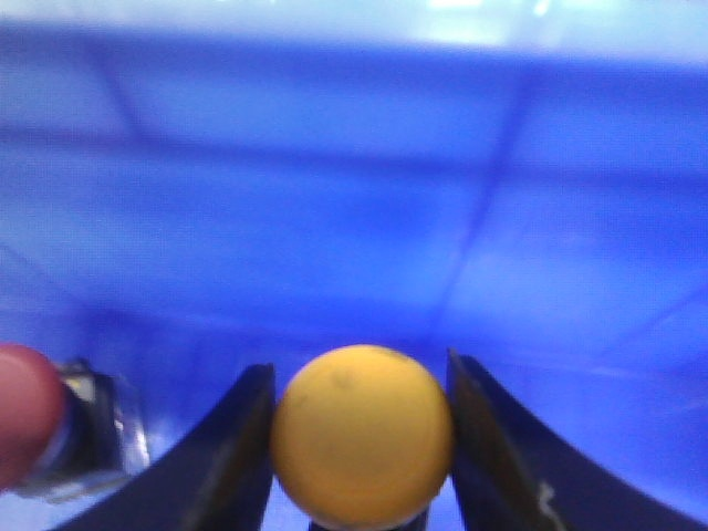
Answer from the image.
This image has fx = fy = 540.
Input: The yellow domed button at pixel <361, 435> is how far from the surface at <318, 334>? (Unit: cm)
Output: 8.8 cm
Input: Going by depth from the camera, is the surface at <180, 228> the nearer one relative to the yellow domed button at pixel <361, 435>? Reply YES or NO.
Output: NO
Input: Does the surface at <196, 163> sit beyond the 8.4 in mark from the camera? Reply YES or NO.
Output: NO
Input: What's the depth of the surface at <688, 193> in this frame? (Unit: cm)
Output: 9.2 cm
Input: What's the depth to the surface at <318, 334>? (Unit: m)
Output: 0.183 m
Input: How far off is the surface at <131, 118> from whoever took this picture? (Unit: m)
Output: 0.090 m
